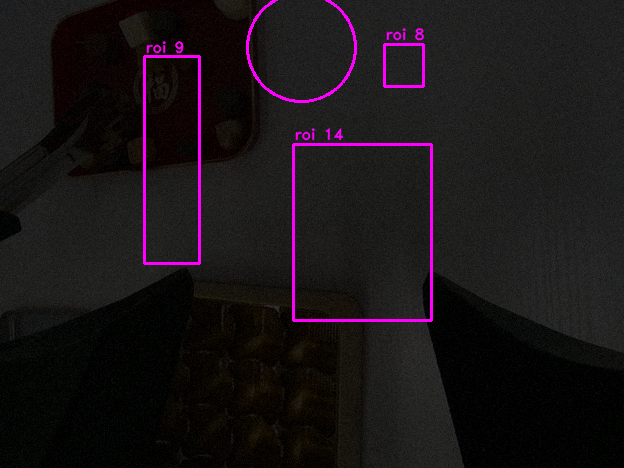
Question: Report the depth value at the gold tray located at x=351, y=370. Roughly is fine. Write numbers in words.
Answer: eleven inches

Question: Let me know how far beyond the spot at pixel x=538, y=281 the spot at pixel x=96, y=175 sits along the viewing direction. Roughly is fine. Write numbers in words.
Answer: five inches

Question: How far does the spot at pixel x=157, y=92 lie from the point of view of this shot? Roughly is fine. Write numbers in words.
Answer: fourteen inches

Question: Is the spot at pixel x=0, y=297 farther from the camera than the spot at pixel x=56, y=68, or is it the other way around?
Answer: the spot at pixel x=0, y=297

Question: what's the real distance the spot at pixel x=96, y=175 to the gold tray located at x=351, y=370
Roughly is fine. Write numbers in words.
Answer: twelve inches

